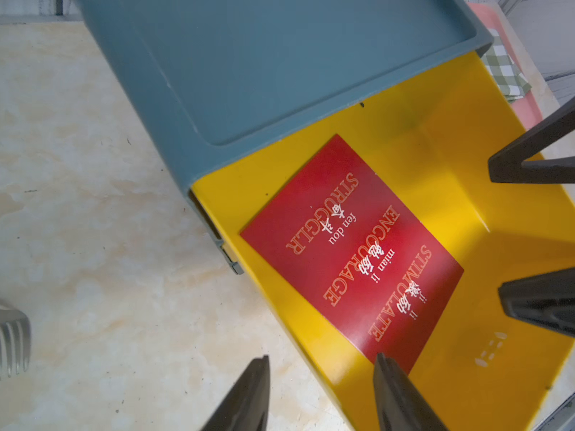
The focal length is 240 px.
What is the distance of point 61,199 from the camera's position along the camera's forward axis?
296 mm

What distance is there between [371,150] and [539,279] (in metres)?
0.110

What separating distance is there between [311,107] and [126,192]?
0.929ft

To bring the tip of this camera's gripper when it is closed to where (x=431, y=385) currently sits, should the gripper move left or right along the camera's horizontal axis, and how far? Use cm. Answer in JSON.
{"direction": "right", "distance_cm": 7.5}

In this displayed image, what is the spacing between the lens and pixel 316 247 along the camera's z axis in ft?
0.444

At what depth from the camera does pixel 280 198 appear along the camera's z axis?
137 millimetres

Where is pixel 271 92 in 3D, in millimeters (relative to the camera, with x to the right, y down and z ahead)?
(-6, -47, 103)

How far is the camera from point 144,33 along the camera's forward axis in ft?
0.343

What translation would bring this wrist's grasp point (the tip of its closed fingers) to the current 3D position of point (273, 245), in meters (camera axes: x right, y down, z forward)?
(-0.018, -0.040, 0.037)

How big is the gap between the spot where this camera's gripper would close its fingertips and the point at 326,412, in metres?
0.224

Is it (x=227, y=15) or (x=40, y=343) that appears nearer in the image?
(x=227, y=15)

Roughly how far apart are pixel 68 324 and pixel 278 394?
220 mm

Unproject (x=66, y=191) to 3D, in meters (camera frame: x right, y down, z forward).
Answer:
(-0.240, -0.024, 0.299)

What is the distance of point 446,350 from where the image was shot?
0.140m

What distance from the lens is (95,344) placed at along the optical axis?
0.257 meters

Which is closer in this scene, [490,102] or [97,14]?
[97,14]

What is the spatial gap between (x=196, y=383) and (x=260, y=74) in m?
0.276

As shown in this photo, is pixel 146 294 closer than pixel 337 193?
No

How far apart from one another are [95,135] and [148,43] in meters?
0.281

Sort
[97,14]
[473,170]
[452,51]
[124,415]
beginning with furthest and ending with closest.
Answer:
1. [124,415]
2. [473,170]
3. [452,51]
4. [97,14]

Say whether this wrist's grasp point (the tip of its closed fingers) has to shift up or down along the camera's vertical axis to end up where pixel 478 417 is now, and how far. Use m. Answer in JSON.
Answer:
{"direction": "down", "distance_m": 0.041}

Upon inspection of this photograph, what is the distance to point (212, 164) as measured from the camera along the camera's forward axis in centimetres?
8.8

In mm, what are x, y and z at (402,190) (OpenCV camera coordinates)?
(80, -16, 160)

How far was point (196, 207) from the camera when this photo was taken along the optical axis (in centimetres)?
10.6

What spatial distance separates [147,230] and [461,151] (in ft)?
1.050

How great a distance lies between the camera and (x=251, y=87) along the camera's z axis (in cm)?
10.3

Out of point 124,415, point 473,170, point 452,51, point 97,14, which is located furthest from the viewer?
point 124,415
